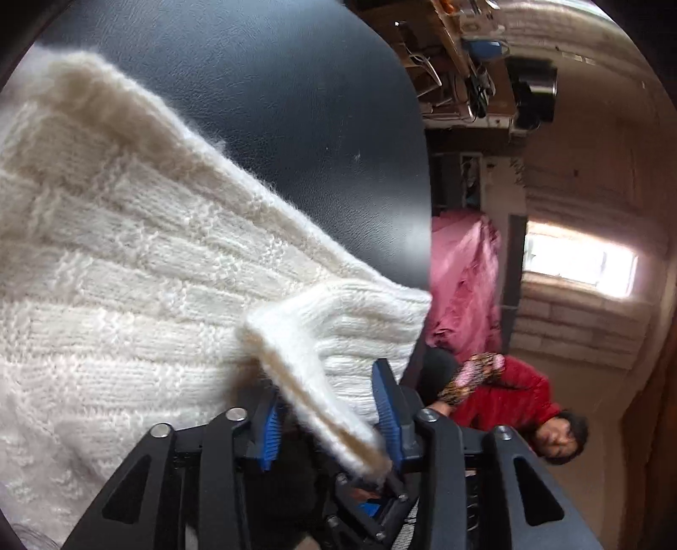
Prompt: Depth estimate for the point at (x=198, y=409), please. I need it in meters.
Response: approximately 0.096 m

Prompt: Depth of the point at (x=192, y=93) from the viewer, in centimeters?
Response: approximately 8.7 cm

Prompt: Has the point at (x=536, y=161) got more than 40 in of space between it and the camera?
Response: yes

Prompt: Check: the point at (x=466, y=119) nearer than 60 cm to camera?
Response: no

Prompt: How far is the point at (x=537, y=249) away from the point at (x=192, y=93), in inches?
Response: approximately 114.5 in

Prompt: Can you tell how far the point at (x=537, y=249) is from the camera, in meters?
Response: approximately 2.038 m

